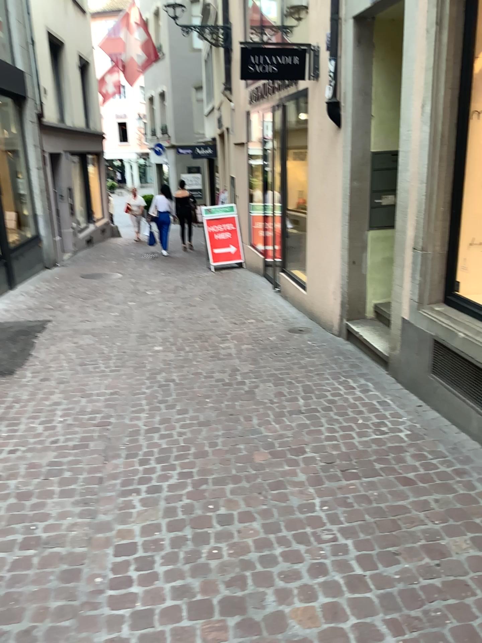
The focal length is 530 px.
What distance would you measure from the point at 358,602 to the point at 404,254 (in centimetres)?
242

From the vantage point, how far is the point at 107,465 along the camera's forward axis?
3.04 metres

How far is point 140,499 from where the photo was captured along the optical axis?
2.68m

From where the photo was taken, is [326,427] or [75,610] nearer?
[75,610]

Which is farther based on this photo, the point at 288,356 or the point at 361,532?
the point at 288,356

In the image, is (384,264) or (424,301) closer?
(424,301)

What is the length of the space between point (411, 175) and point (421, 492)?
203 cm

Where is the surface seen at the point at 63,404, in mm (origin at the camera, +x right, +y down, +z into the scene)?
(-1306, 663, 3932)

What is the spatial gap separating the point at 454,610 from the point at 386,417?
1.63m

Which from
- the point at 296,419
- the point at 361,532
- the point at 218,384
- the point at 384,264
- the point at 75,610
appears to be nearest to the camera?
the point at 75,610

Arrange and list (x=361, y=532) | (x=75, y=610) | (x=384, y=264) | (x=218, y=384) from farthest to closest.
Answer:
(x=384, y=264) > (x=218, y=384) > (x=361, y=532) > (x=75, y=610)

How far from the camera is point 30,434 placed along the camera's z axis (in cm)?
346

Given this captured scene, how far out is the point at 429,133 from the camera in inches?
131

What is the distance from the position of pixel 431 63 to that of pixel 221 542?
298 cm

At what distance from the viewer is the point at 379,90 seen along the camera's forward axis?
4762mm

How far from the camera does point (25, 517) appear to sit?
2.57 m

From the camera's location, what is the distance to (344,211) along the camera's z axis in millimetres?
4848

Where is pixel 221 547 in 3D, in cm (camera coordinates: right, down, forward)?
(-8, 100, 229)

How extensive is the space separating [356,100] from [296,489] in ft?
11.0

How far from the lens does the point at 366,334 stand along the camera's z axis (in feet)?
15.7

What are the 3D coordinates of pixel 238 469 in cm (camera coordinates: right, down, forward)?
(-1, 85, 292)

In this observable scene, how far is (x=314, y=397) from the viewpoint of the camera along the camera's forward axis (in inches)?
152

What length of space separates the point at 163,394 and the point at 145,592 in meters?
2.03
